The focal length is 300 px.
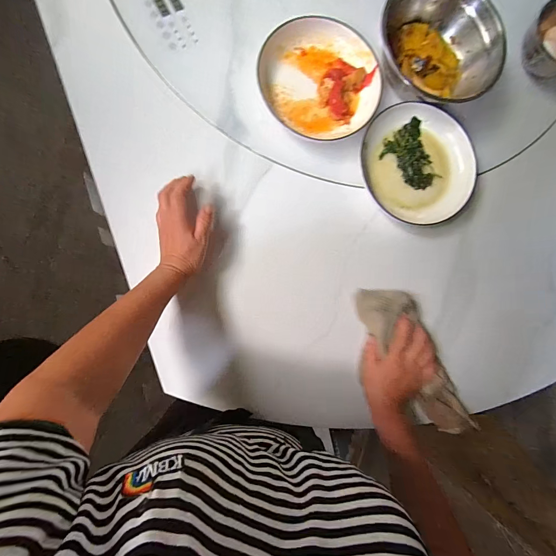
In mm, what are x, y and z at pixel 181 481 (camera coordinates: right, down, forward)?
(-60, 128, 190)

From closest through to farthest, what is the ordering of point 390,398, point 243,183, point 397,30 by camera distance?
point 390,398 < point 243,183 < point 397,30

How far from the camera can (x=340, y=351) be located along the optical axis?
48.7 centimetres

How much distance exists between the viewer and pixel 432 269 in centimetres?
54.6

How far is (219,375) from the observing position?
1.535 feet

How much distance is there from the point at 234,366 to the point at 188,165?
1.077 ft

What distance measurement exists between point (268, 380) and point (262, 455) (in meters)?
0.208

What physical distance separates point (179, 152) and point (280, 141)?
0.165m

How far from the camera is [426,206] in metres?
0.514

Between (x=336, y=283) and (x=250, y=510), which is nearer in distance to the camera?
(x=250, y=510)

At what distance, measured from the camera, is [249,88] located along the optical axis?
506 mm

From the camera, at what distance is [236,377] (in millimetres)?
471

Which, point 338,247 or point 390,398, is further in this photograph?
point 338,247

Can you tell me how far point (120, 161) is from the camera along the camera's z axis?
1.525ft

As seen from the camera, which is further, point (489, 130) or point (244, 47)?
point (489, 130)

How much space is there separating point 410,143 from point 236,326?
1.384 ft

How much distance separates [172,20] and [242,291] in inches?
18.37

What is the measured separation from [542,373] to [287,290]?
67.3 centimetres

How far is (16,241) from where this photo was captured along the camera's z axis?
1.785 feet

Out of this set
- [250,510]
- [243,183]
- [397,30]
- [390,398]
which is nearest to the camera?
[250,510]

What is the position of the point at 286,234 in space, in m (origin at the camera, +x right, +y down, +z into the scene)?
(0.014, -0.073, 0.506)

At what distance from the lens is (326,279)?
1.661 ft

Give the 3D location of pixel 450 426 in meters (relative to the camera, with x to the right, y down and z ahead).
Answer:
(0.282, 0.244, 0.498)
